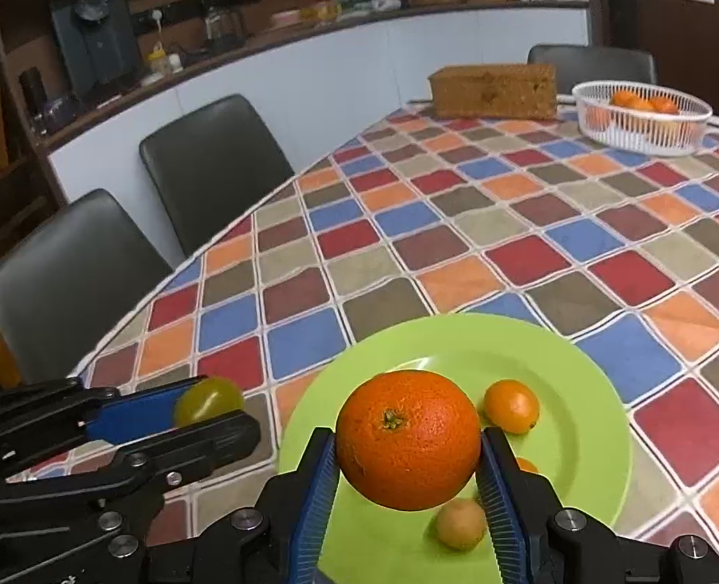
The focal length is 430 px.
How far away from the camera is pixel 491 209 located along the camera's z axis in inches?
19.17

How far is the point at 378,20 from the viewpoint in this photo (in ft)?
5.425

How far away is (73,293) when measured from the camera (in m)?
0.725

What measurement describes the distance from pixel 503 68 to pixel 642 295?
658 millimetres

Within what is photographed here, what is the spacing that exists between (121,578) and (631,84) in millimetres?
961

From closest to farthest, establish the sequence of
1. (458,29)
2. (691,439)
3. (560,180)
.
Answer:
1. (691,439)
2. (560,180)
3. (458,29)

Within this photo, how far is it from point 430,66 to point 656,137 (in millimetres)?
1438

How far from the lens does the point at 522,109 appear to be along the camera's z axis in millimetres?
742

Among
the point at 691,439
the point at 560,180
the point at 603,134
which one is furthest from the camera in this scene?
the point at 603,134

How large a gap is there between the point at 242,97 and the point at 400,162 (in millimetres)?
672

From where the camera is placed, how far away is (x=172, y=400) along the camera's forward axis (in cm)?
15.9

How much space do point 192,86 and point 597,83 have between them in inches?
39.12

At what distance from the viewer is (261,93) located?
122.2cm

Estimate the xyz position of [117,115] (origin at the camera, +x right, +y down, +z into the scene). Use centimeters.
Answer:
(-59.6, -43.3, 86.1)

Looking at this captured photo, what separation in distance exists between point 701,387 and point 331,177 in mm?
596

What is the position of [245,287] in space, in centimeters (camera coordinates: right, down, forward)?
(-12.9, -0.6, 47.5)

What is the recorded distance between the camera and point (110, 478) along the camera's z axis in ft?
0.323

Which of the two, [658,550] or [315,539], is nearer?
[658,550]

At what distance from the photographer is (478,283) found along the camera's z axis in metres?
0.382

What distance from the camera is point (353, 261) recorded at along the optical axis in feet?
1.517

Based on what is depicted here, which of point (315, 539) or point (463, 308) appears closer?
point (315, 539)

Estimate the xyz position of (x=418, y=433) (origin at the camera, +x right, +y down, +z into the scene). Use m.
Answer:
(0.014, 0.035, 0.101)

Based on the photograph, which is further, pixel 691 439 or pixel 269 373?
pixel 269 373
